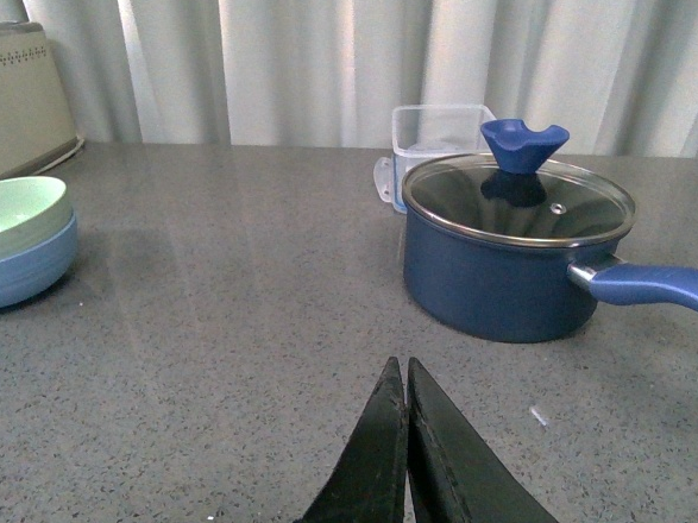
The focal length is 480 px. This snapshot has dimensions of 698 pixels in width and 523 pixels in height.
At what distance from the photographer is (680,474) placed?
25.6 centimetres

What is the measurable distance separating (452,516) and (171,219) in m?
0.53

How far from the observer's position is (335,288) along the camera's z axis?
0.42 metres

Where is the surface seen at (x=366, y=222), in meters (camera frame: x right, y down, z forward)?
(0.020, -0.043, 0.529)

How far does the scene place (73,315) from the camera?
0.38m

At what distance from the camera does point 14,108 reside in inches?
24.82

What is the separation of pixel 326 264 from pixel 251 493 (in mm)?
238

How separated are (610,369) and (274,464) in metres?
0.24

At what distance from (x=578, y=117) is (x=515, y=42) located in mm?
149

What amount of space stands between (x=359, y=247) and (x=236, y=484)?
0.895 feet

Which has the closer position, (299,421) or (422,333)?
(299,421)

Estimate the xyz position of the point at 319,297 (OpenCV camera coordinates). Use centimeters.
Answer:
(-2.5, 3.1, 40.4)

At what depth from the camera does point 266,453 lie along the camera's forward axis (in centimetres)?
26.9

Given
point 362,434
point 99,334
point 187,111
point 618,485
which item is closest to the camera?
point 362,434

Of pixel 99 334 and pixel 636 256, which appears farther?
pixel 636 256

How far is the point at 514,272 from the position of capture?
31.4 centimetres

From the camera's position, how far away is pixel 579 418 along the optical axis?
28.9 centimetres

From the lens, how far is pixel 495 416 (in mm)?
292

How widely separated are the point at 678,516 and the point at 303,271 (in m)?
0.32

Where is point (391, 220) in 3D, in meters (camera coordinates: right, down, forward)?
(0.048, -0.046, 0.535)

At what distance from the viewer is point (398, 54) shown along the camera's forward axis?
27.14 inches

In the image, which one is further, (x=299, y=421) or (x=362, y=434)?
(x=299, y=421)

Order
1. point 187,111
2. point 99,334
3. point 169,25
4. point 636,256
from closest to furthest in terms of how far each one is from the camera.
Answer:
point 99,334
point 636,256
point 169,25
point 187,111
